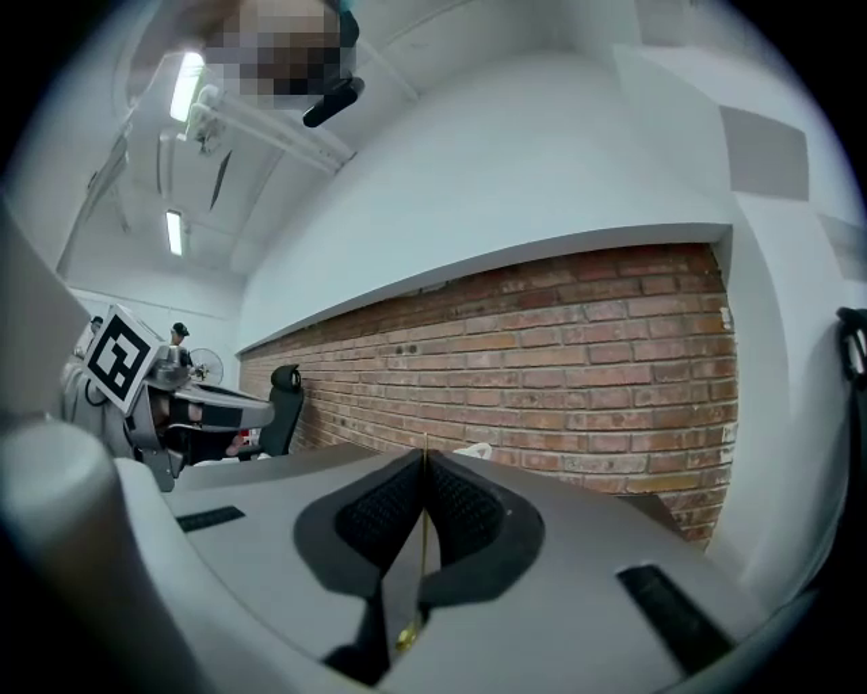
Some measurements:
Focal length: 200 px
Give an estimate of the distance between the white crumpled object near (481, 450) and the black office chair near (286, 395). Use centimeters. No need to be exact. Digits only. 125
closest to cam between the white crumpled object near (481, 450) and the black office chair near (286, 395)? white crumpled object
